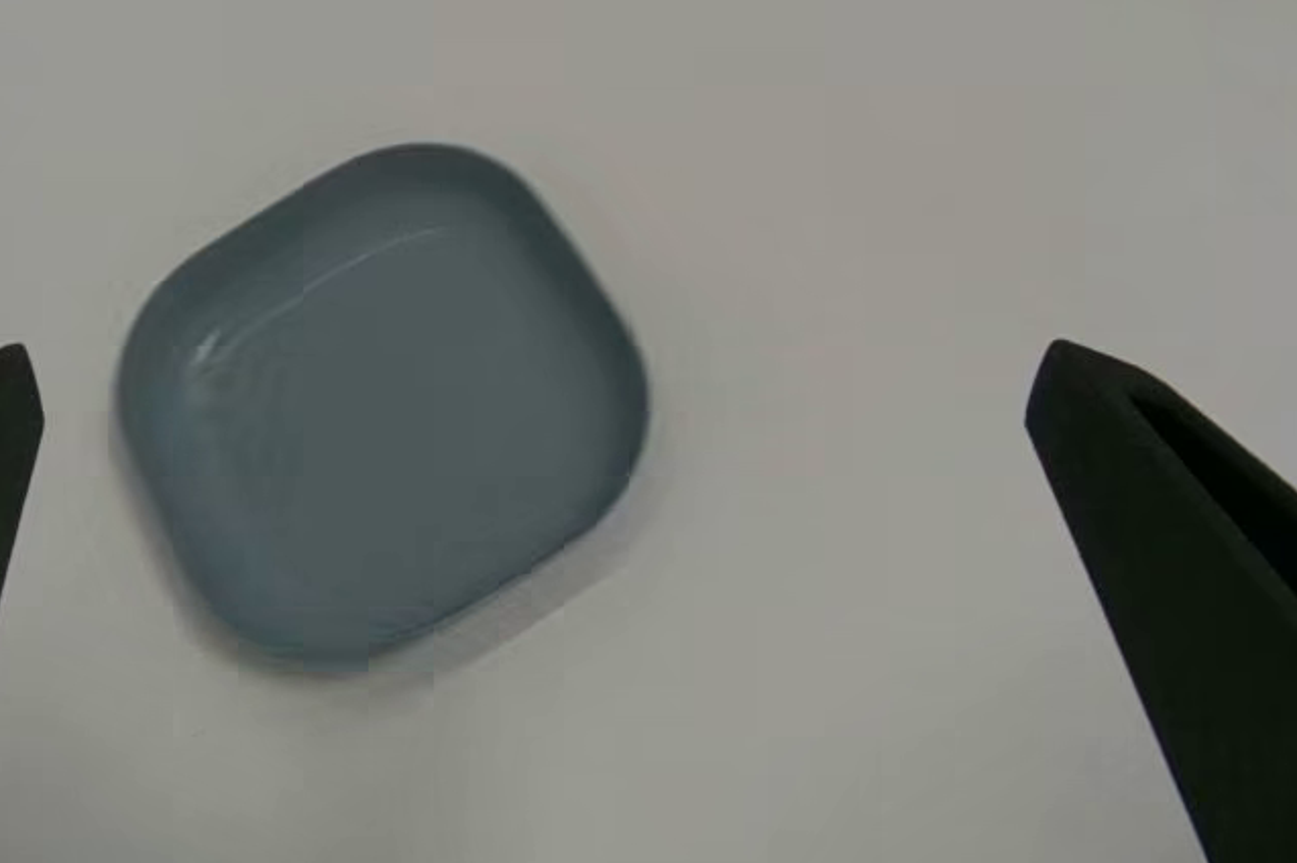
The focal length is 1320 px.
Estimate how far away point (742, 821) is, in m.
0.315
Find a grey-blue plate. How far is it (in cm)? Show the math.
Position in the image: (383, 389)
Endpoints: (167, 534), (587, 270)
Size in the image = √((587 − 167)² + (534 − 270)²) = 496 px
Real size ≈ 13.7 cm
Distance from the camera = focal length × real size ÷ size in the image = 1320 × 13.7 ÷ 496 = 36.5 cm
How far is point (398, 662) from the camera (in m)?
0.351
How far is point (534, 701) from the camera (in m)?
0.338
